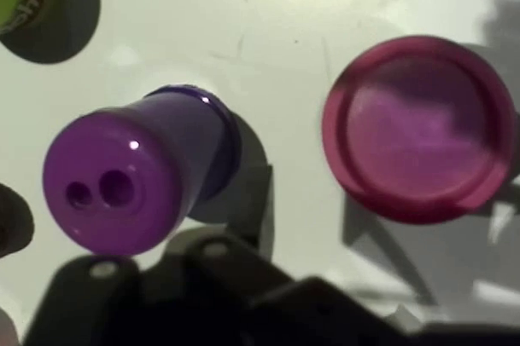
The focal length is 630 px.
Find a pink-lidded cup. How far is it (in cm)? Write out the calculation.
Position in the image: (421, 128)
Edge pixels: (328, 162), (511, 97)
Span in the image = √((511 − 328)² + (162 − 97)²) = 194 px
Physical span ≈ 5.1 cm
Distance from the camera = focal length × physical span / span in the image = 630 × 5.1 / 194 = 16.6 cm
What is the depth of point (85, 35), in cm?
24.1
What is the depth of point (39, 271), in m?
0.267
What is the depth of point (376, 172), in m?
0.172
